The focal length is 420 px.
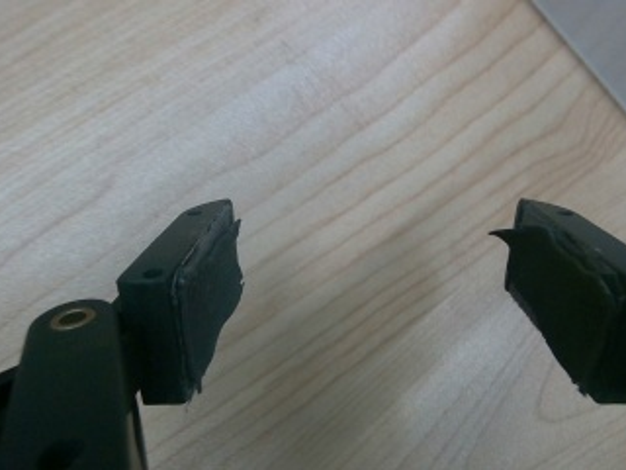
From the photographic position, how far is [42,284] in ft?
0.387

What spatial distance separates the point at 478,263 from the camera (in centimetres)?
12.4

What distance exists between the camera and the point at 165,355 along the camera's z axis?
7.3 centimetres

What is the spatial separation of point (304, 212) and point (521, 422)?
87mm

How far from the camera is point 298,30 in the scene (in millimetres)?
134

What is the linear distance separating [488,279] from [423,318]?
0.023 m

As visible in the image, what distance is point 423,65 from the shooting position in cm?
13.4

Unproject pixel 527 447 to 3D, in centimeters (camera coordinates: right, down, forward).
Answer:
(6.1, 6.1, 11.6)

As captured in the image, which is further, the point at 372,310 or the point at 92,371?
the point at 372,310

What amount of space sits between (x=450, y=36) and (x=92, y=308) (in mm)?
130

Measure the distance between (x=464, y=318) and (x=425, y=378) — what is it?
2.1 cm

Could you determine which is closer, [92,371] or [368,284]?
[92,371]

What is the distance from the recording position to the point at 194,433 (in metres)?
0.114

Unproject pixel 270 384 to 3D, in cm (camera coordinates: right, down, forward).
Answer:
(-1.1, 4.1, 11.6)

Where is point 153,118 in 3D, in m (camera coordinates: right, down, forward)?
(-0.047, -0.034, 0.127)

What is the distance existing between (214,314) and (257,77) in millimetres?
78

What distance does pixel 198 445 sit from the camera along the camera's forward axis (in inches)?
4.45

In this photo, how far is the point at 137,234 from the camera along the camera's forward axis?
0.399ft

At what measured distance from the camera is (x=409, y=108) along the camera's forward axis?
132 mm

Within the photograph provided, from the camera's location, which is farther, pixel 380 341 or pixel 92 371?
pixel 380 341

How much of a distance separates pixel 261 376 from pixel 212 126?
7.4 centimetres
